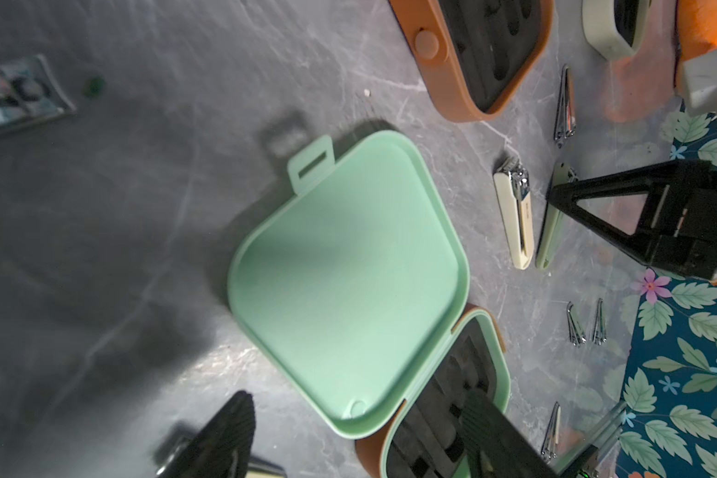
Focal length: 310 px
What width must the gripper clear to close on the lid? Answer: About 11.1 cm.
